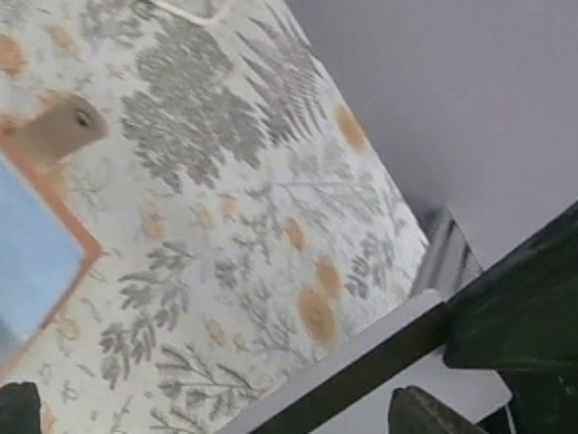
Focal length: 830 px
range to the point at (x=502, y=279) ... 18 cm
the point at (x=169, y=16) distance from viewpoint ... 52 cm
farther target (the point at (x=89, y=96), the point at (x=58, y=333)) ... the point at (x=89, y=96)
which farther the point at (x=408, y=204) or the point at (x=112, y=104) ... the point at (x=408, y=204)
